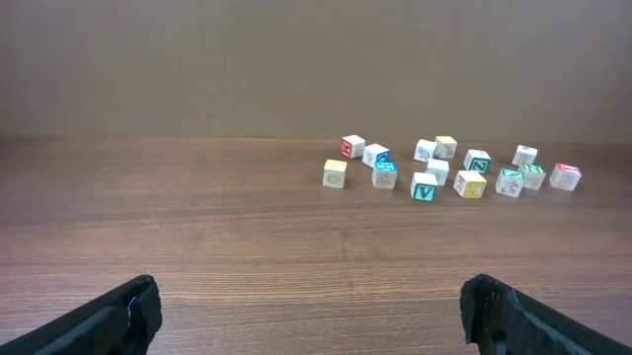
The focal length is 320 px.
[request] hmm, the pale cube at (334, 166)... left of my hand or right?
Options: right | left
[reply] right
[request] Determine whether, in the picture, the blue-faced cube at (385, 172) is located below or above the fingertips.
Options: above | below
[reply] above
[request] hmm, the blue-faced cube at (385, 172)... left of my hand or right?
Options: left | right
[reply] right
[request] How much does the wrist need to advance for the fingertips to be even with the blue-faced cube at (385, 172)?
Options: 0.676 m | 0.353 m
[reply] 0.353 m
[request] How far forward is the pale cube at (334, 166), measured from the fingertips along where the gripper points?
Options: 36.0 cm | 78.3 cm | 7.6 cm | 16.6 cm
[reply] 36.0 cm
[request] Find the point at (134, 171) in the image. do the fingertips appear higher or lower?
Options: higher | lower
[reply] lower
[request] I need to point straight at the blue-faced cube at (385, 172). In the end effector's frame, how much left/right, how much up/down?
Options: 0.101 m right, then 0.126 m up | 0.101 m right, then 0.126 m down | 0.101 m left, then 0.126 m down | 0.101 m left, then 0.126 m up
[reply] 0.101 m right, then 0.126 m down
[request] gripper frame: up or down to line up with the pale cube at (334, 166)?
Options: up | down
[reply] down
